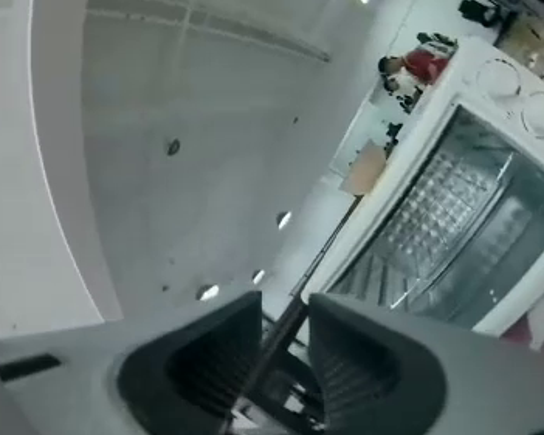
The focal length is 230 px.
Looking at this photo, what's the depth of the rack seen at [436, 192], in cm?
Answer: approximately 43.8 cm
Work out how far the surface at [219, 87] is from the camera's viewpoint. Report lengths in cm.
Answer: approximately 312.5 cm
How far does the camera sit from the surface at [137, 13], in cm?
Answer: approximately 151.3 cm
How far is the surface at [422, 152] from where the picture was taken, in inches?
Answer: approximately 9.0 in
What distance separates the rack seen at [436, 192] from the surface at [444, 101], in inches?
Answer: approximately 12.0 in
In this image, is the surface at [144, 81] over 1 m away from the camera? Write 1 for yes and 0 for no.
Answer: 1
